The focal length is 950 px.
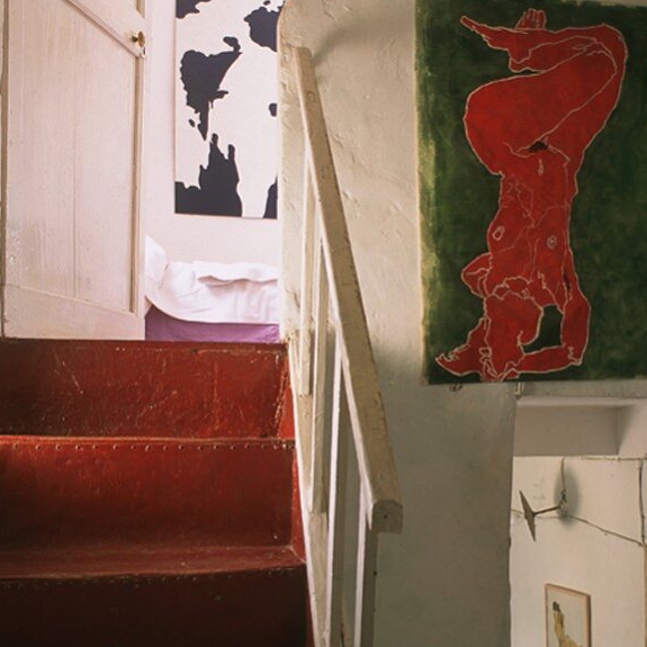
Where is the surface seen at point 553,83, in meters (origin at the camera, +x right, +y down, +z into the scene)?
(0.61, -0.63, 2.53)

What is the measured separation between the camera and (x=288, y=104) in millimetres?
2512

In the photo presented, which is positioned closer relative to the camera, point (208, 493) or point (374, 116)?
point (208, 493)

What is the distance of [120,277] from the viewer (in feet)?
11.0

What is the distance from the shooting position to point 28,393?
7.71 feet

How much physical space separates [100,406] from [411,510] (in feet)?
2.63

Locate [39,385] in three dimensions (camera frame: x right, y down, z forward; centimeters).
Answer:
(-68, 15, 236)

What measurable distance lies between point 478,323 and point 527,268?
0.65 feet

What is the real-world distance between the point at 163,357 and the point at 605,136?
1300 mm

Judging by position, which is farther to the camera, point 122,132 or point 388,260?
point 122,132

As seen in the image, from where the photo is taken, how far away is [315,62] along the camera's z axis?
8.11 ft

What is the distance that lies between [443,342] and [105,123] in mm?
1496

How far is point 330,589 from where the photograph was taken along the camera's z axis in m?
1.55

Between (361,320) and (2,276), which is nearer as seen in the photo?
(361,320)

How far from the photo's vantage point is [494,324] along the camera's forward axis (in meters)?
2.43

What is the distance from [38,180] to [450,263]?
1.23 meters

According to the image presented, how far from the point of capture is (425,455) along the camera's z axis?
7.78 feet

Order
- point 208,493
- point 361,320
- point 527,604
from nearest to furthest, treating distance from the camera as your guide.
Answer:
point 361,320 → point 208,493 → point 527,604

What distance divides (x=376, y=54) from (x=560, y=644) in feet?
10.7

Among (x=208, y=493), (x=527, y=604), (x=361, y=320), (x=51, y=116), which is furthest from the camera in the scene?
(x=527, y=604)

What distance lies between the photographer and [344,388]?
1.56m

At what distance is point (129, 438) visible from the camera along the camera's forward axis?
83.3 inches

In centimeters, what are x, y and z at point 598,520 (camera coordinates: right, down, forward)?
(126, 90, 421)
